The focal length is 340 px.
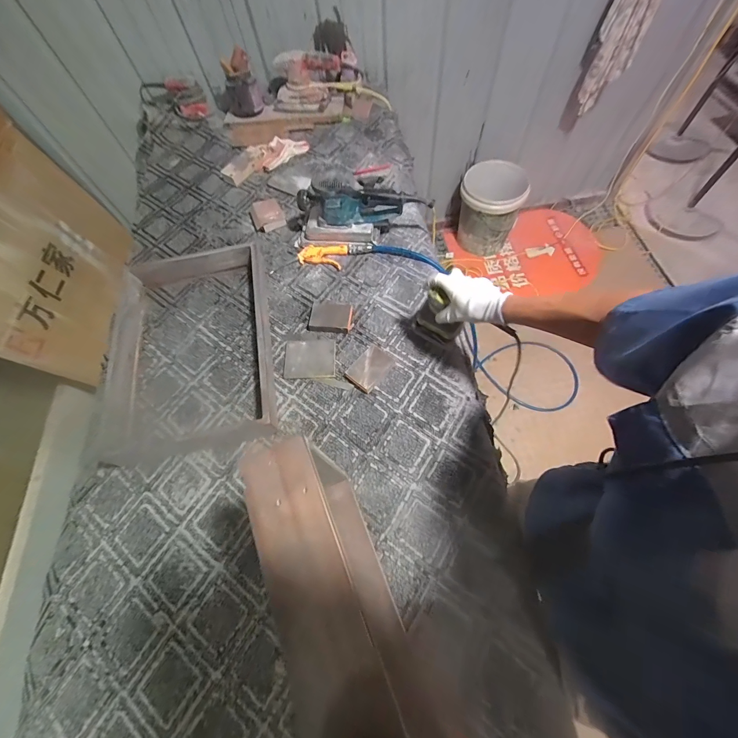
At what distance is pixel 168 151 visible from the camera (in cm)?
122.2

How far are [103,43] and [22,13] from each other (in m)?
0.203

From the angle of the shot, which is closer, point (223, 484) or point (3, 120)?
point (223, 484)

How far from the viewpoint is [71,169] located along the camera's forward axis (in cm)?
144.8

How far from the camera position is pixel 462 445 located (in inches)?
28.08

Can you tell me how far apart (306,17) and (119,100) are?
787 mm

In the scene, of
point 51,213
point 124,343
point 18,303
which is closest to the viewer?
point 124,343

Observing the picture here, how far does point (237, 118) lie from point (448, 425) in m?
1.324

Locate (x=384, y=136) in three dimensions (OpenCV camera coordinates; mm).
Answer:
(53, -803, 1158)

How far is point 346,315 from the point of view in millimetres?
848

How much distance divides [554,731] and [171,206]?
152.7 cm

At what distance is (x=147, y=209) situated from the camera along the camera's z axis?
1082mm

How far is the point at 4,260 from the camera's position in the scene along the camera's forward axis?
3.851 ft

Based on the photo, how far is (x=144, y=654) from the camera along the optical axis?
581 millimetres

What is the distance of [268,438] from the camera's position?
2.418 feet

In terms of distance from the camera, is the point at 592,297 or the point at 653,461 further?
the point at 592,297

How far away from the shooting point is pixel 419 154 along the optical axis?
1.812 meters

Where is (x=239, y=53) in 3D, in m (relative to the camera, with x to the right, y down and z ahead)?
(-0.421, -1.029, 1.094)

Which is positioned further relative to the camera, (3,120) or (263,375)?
(3,120)

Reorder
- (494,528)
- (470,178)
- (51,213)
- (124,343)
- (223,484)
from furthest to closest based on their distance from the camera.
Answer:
(470,178), (51,213), (124,343), (223,484), (494,528)

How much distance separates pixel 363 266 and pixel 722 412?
2.682 ft

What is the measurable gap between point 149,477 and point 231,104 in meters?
1.239

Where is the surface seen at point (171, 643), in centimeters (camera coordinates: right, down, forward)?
(-34.5, 47.9, 58.6)
